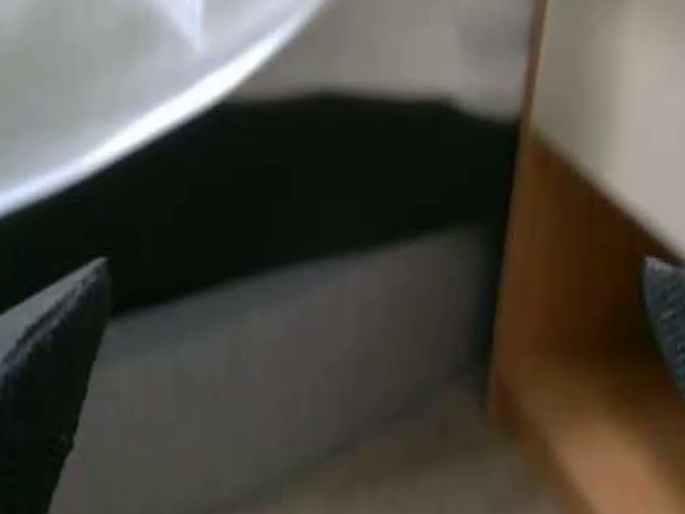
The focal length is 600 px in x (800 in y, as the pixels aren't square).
- Not the pixel distance, the real one: how far is pixel [234, 282] from pixel [36, 382], in centimeters? Format: JSON
- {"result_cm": 47.0}
- does the camera sit more than 100 centimeters from pixel [234, 282]
Format: JSON
- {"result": false}
- What distance is there between pixel [467, 52] and pixel [298, 47], in centimeters? Format: JSON
- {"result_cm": 15.3}
- Guess how far pixel [298, 47] is from the lens. Answer in centimeters. Format: JSON
- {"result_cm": 43.8}
